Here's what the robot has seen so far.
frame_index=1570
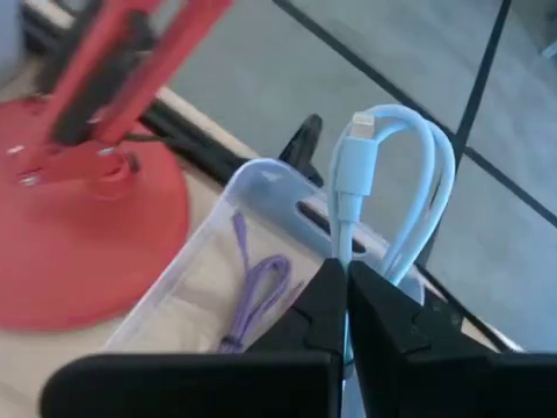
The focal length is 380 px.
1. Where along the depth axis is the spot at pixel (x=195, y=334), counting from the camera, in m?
0.24
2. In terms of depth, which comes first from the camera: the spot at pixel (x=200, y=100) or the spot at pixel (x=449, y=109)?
spot at pixel (x=200, y=100)
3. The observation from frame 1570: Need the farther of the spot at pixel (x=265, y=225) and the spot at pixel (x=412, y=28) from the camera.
spot at pixel (x=412, y=28)
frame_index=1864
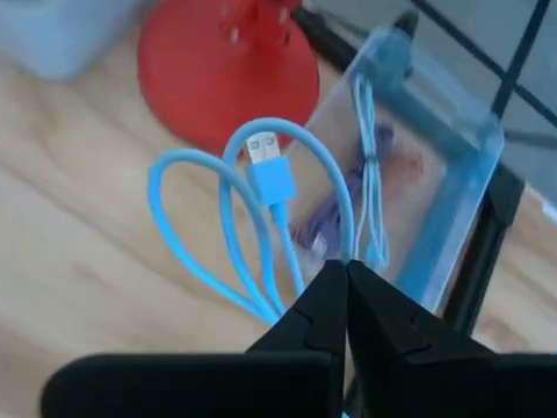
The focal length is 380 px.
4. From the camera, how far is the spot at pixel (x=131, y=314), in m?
0.26
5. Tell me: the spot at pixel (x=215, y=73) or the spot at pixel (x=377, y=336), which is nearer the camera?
spot at pixel (x=377, y=336)
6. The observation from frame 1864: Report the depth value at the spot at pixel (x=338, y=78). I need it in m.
0.34
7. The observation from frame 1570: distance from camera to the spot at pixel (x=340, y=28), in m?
1.75
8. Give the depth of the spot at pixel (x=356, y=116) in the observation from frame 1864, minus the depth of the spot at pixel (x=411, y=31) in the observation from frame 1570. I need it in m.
-1.63
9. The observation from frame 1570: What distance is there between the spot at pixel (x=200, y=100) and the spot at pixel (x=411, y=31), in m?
1.30
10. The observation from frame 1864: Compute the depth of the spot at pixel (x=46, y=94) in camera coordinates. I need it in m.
0.28
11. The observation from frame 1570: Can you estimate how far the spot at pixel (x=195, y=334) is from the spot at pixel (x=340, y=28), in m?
1.80
